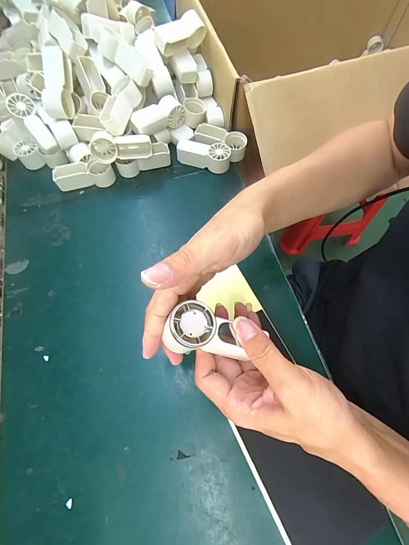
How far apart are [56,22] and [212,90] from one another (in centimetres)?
26.8

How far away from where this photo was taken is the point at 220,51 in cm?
40.8

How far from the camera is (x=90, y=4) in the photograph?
40.4 cm

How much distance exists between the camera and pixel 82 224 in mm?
417

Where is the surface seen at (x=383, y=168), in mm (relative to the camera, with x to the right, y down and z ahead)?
(210, -122, 305)

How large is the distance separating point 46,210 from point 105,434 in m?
0.349

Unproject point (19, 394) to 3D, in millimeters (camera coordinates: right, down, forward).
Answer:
(-228, 150, 321)

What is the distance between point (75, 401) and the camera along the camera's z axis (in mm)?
317

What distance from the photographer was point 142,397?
32.1 cm

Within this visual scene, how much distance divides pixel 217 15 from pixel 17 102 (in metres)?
0.657

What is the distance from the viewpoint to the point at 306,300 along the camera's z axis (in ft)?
1.400

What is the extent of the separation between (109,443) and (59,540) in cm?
9.4

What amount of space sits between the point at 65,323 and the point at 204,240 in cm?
27.1

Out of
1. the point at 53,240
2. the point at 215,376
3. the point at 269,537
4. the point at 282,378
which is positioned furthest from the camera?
the point at 53,240

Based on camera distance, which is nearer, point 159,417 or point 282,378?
point 282,378

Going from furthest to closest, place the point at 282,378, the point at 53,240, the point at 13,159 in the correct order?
the point at 13,159 → the point at 53,240 → the point at 282,378

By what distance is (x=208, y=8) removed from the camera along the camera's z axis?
2.353 feet

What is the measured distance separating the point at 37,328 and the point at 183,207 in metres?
0.278

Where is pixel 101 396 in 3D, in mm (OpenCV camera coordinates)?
(-127, 153, 320)

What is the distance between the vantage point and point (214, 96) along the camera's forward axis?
49.1 cm

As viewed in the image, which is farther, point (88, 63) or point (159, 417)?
point (88, 63)

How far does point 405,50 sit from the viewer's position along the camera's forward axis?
15.08 inches

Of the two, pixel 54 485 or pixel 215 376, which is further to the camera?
pixel 54 485
